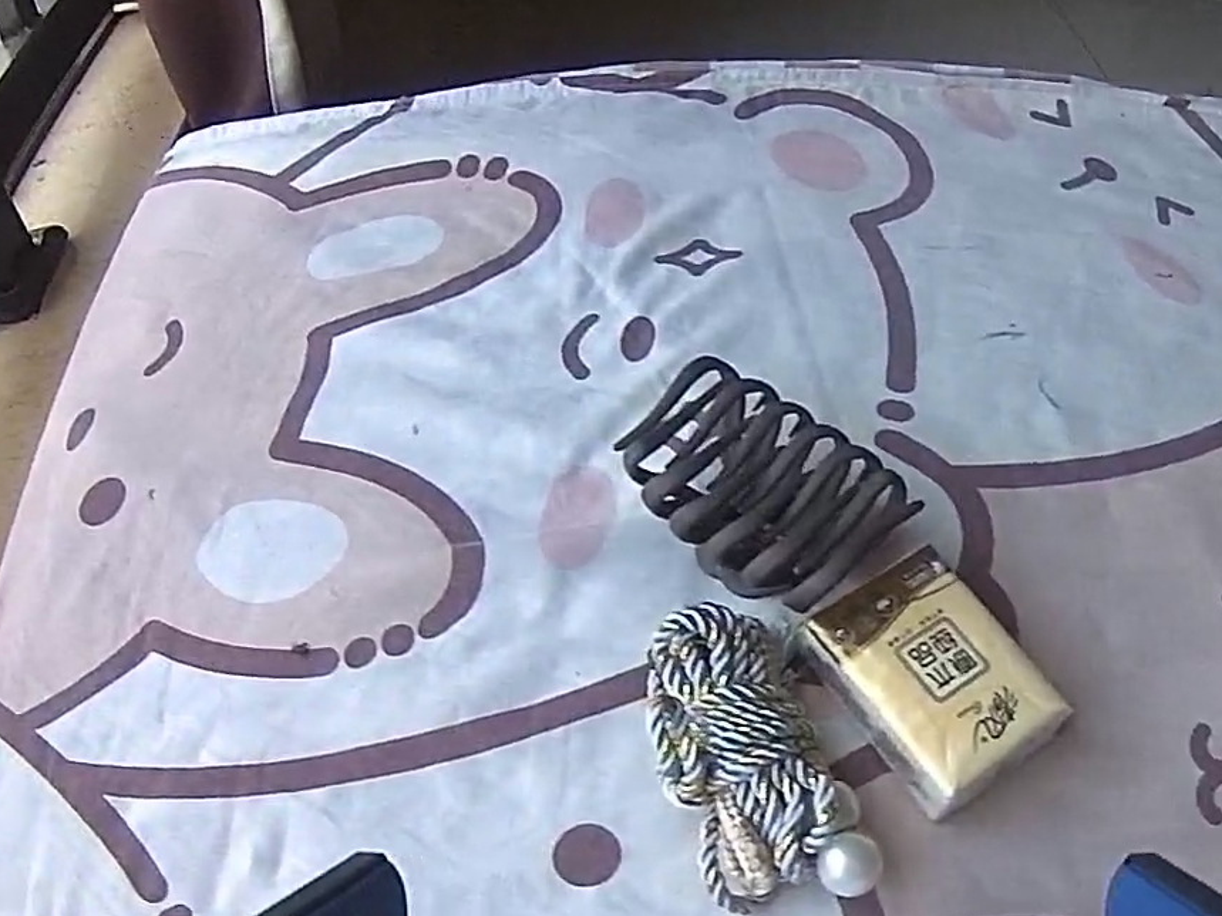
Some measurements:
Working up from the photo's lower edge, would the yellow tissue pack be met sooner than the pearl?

no

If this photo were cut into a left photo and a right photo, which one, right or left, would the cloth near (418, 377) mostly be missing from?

right

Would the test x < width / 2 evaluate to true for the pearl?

no

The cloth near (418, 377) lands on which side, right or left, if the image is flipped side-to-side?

right

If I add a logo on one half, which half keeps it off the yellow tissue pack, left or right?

left

